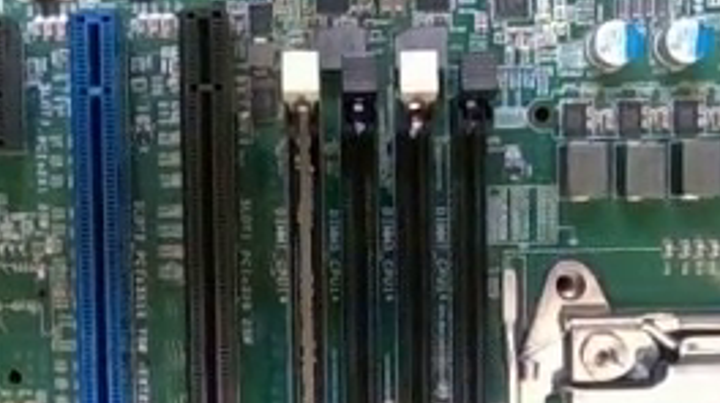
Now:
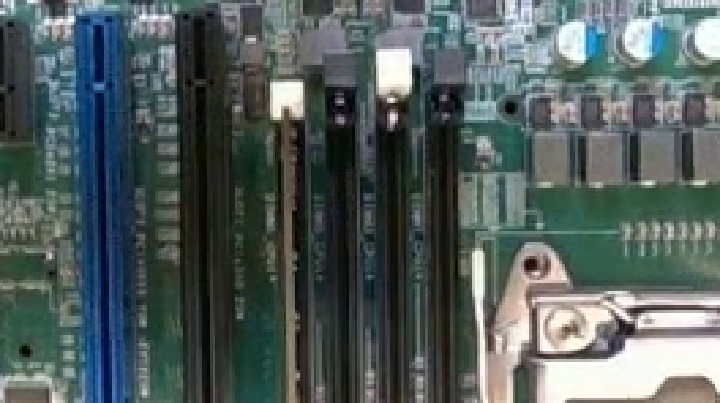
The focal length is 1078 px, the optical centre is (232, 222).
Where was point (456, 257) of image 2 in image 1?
[484, 276]
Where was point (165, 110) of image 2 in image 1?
[166, 116]
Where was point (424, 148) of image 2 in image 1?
[448, 158]
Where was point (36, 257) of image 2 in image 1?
[26, 276]
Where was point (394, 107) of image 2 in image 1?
[417, 113]
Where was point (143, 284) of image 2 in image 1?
[142, 305]
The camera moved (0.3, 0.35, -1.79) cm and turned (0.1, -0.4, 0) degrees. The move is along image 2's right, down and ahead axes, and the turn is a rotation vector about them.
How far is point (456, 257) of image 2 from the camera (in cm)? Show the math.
Same point in image 1: (484, 276)
Lens distortion: small
Corrected for the turn = (484, 276) rotated by (-0.1, 0.4, 0) degrees = (492, 278)
Disparity in x = 492 - 456 = 36 px
Pixels from centre = 492 - 232 = 260 px
Depth = (focal length * move right - pixels from centre * move ahead) / disparity = (1078 * 0.3 - 260 * (-1.79)) / 36 = (323.4 - (-465.4)) / 36 = 788.8 / 36 = 21.9 cm
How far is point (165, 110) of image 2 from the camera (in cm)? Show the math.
Same point in image 1: (166, 116)
Lens distortion: small
Corrected for the turn = (166, 116) rotated by (-0.1, 0.4, 0) degrees = (174, 118)
Disparity in x = 174 - 165 = 9 px, too small to triangulate
Depth ~ 22.6 cm
